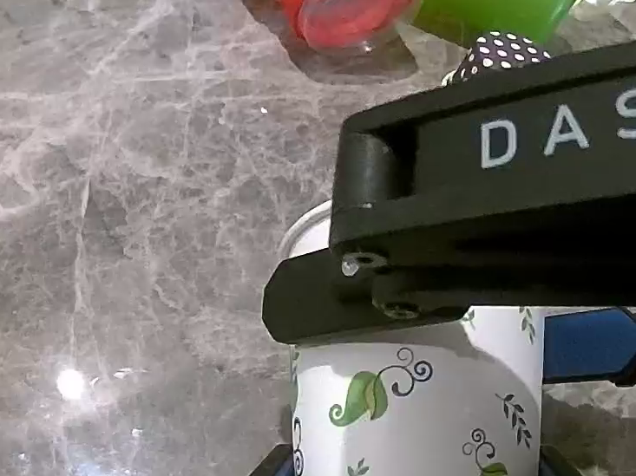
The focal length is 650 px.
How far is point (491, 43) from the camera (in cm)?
24.8
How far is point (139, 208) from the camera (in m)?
0.194
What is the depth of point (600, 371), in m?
0.162
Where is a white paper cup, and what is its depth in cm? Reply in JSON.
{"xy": [416, 426], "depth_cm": 12.2}
